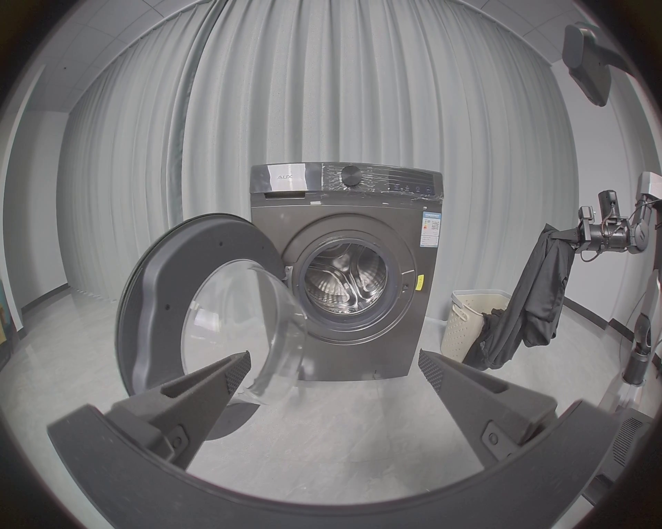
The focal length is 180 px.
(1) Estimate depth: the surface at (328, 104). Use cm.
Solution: approximately 76.4 centimeters
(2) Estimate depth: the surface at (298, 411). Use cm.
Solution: approximately 55.5 centimeters
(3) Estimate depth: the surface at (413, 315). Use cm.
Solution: approximately 59.8 centimeters
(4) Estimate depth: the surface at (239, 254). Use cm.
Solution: approximately 31.6 centimeters
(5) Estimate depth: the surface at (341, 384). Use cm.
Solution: approximately 68.4 centimeters
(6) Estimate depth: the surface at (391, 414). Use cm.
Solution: approximately 53.3 centimeters
